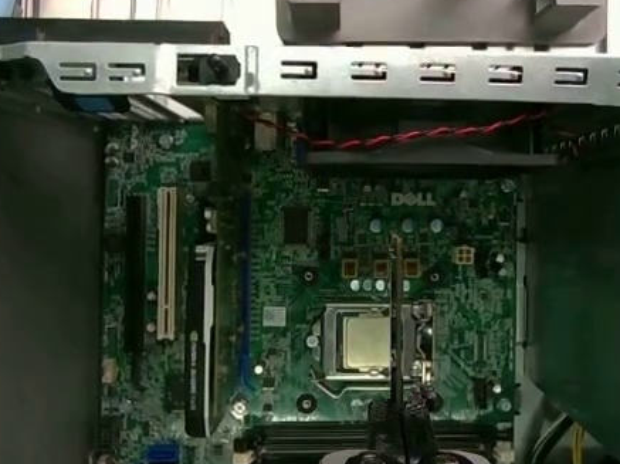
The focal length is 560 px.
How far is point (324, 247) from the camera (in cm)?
32.8
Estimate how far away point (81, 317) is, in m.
0.300
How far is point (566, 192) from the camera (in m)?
0.285
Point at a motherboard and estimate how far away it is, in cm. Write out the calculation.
Position in the image: (246, 280)
Opposite edges: (104, 317), (515, 325)
Span in the image = sqrt((515 - 104)^2 + (325 - 317)^2) = 411 px
True span ≈ 24.2 cm
Distance from the camera = focal length * true span / span in the image = 560 * 24.2 / 411 = 33.0 cm
